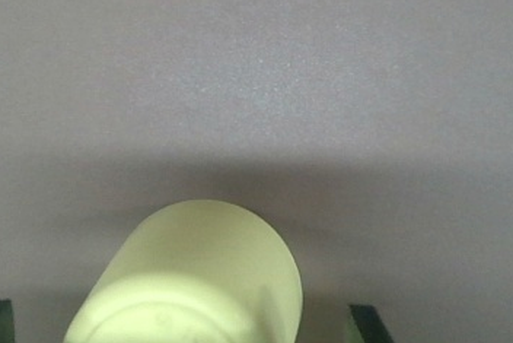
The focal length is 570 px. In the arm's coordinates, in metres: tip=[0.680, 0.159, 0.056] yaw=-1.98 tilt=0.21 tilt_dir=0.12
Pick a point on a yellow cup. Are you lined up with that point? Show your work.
Yellow cup: at (182, 337)
Spot straight below the gripper: (185, 318)
Error right in the picture: about 0.004 m
Error up in the picture: about 0.004 m
Picture right, in the arm's axes = (cos(yaw), sin(yaw)) = (cos(-1.98), sin(-1.98)) = (-0.398, -0.917)
Picture up, in the arm's axes = (-sin(yaw), cos(yaw)) = (0.917, -0.398)
Move = error right * picture right + error up * picture up = 0.004 * (-0.398, -0.917) + 0.004 * (0.917, -0.398) = (0.002, -0.005) m
Goal = tip + move = (0.680, 0.159) + (0.002, -0.005) = (0.682, 0.154) m
Length of the move = sqrt(0.002^2 + (-0.005)^2) = 0.005 m
Lined up (within 0.02 m)? 0.005 < 0.02, so yes
